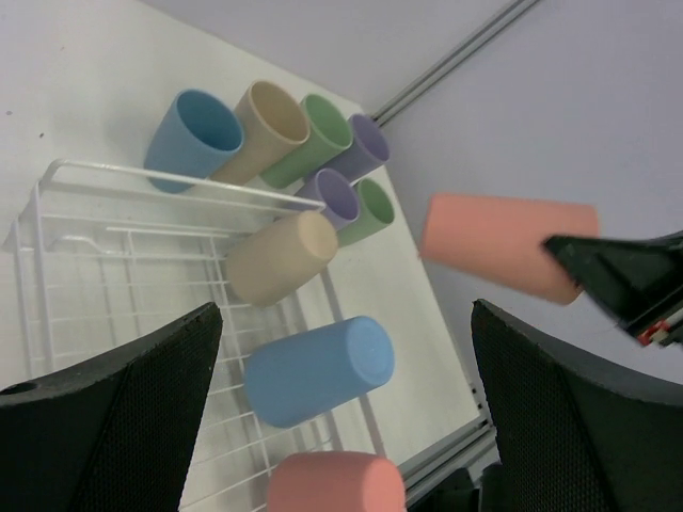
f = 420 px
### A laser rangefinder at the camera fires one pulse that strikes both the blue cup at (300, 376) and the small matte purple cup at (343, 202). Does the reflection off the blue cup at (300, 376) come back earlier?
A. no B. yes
B. yes

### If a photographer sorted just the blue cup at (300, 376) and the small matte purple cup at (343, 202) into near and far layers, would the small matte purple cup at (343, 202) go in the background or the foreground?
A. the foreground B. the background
B. the background

